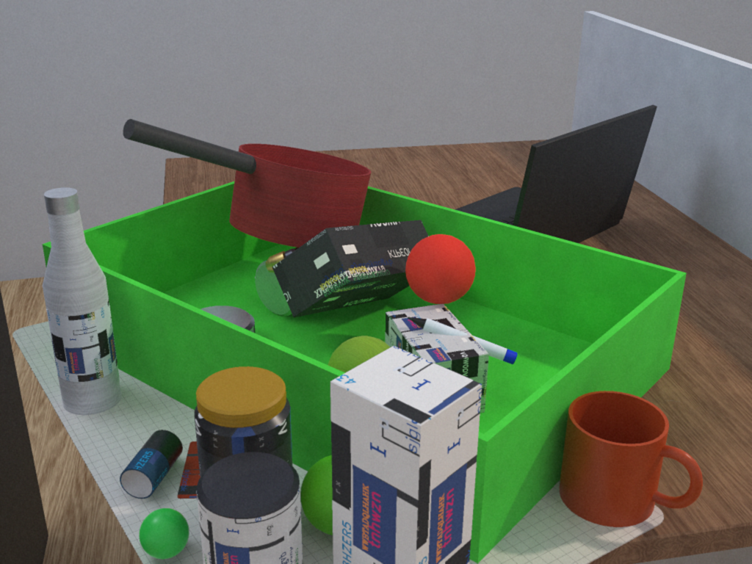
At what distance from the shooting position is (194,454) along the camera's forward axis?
2.733 feet

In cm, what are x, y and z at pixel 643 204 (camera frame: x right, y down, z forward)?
(45.9, -13.3, 148.6)

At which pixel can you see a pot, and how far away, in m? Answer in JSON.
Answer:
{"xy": [274, 186], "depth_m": 1.030}

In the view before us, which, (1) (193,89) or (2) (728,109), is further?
(1) (193,89)

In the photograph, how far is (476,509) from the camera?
685 millimetres

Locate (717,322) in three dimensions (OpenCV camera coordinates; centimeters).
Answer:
(43.2, 5.1, 109.5)

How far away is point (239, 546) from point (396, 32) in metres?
2.941

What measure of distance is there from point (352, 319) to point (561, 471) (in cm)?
38.2

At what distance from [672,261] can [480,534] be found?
0.713 m

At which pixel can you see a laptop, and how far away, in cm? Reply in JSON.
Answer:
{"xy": [575, 180], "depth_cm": 121.9}

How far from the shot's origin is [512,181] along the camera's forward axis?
5.233 feet

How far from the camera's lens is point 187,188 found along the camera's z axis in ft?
5.061

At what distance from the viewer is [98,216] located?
329.0 cm

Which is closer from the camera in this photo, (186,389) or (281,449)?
(281,449)

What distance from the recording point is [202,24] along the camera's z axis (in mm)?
3107

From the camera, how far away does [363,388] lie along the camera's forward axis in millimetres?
577

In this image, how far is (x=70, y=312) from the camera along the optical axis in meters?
0.842

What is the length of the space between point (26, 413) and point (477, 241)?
185.0 cm
